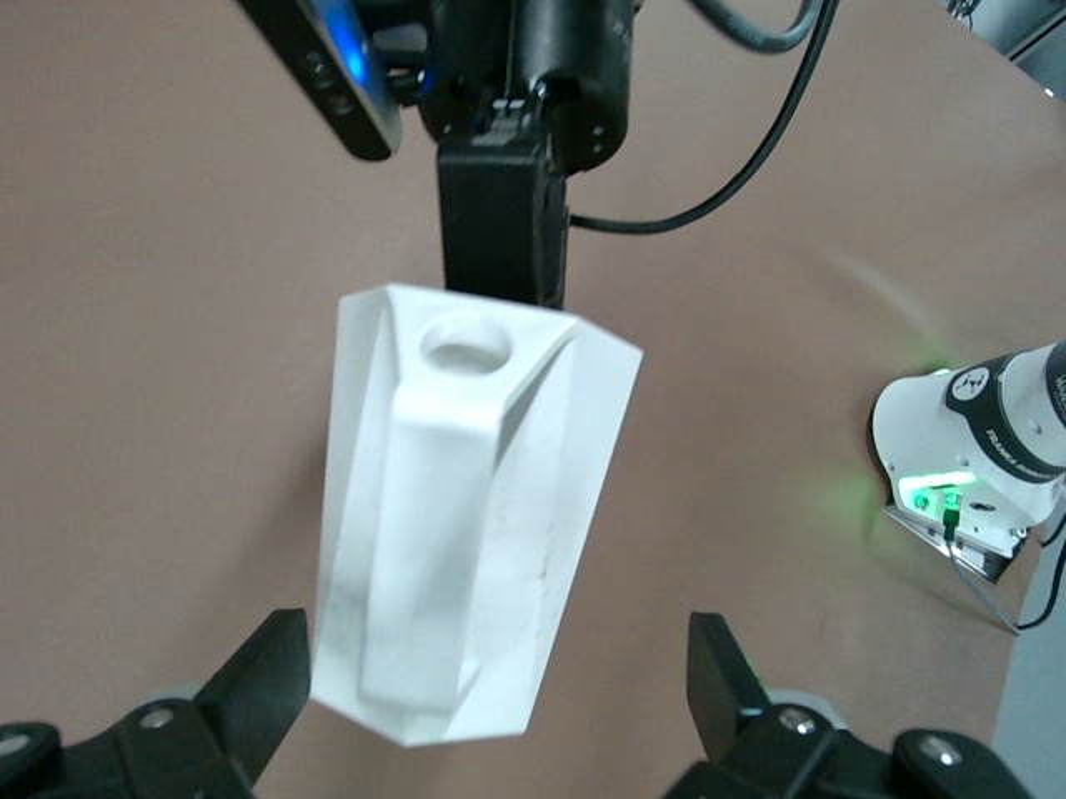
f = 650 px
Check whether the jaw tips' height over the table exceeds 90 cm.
no

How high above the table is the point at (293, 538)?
Its height is 0.0 cm.

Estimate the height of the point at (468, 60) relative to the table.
It's 38.1 cm up.

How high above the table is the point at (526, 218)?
Its height is 38.4 cm.

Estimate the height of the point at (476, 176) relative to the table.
It's 38.7 cm up.

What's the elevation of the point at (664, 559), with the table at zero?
Its height is 0.0 cm.

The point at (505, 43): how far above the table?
It's 38.7 cm up.

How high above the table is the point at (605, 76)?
Its height is 39.3 cm.

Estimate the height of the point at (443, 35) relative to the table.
It's 37.9 cm up.

